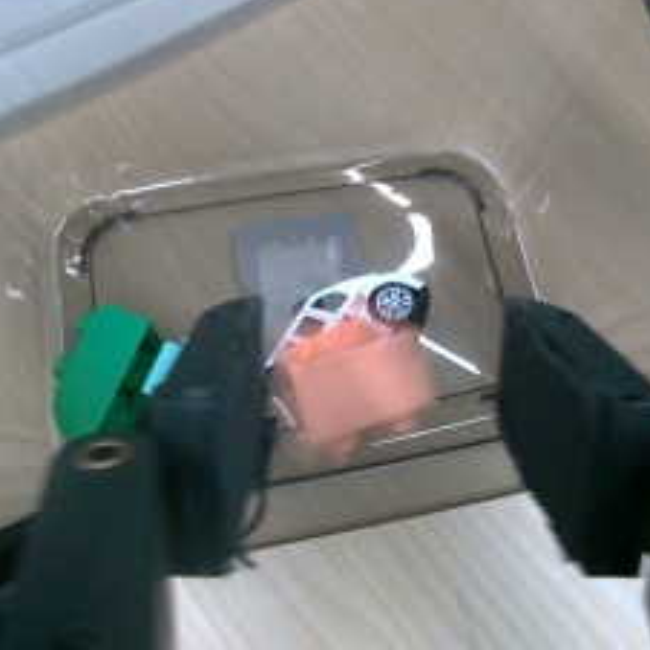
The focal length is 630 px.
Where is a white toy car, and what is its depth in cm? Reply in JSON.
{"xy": [383, 297], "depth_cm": 20.8}
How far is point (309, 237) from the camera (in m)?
0.262
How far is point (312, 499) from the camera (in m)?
0.107
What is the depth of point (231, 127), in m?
0.279
